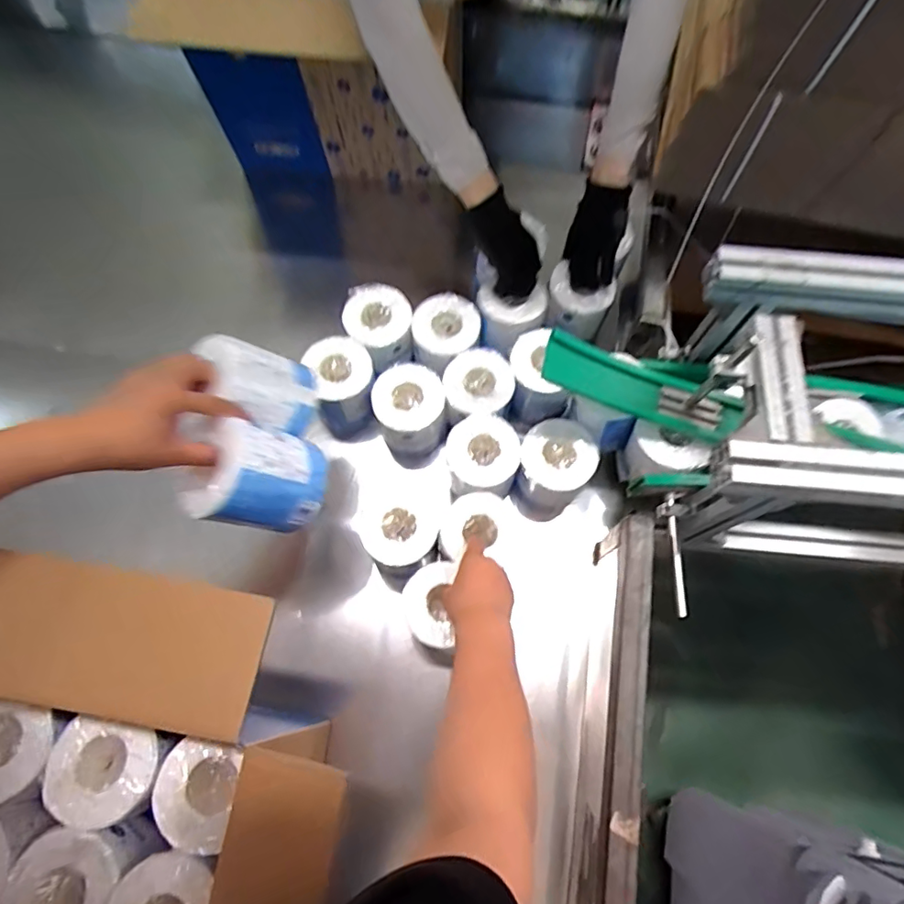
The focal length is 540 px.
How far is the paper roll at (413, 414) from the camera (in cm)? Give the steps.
Opposite edges: (411, 362), (411, 468)
Physical size ≈ 15.3 cm
Apparent size = 468 − 362 = 106 px
Depth = focal length × physical size ÷ apparent size = 540 × 15.3 ÷ 106 = 77.9 cm
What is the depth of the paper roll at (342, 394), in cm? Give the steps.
Opposite edges: (326, 337), (361, 432)
Physical size ≈ 14.6 cm
Apparent size = √((361 − 326)² + (432 − 337)²) = 101 px
Depth = focal length × physical size ÷ apparent size = 540 × 14.6 ÷ 101 = 78.1 cm
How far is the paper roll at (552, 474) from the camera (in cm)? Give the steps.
Opposite edges: (553, 418), (553, 518)
Physical size ≈ 13.7 cm
Apparent size = 518 − 418 = 100 px
Depth = focal length × physical size ÷ apparent size = 540 × 13.7 ÷ 100 = 74.0 cm
